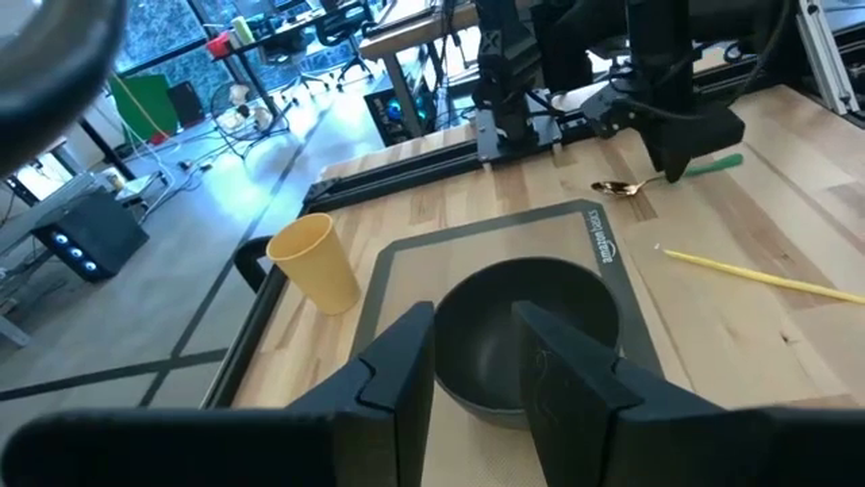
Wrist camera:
1. Viewing the camera frame correctly, on which side of the gripper is the yellow cup, left or right?
Left
2. Which way should the gripper move sideways to back away from the yellow cup, right or left, from the camera's view?
Right
